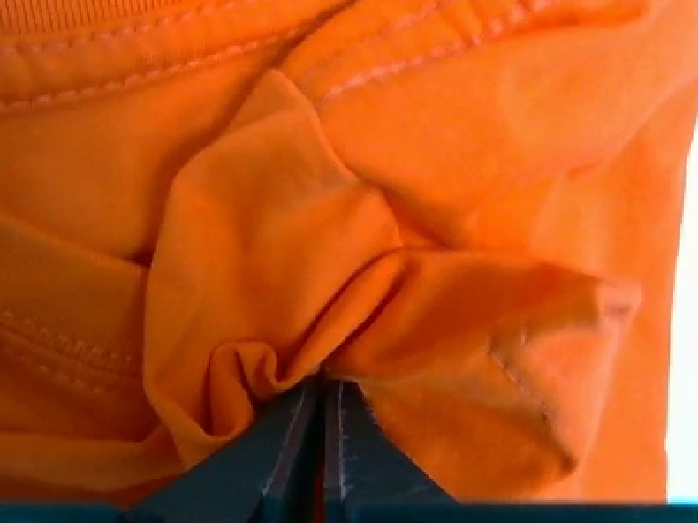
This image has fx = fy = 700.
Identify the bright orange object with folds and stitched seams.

It is an orange fabric garment that looks like a t-shirt.

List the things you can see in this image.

An orange garment, dark gripper fingers at the bottom edge, and a strip of white background on the right are in view.

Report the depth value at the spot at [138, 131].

Approximately 11.8 cm.

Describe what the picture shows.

A close-up shows the dark tips of a gripper at a bunched-up fold of orange stitched fabric, with a pale background visible along the right edge.

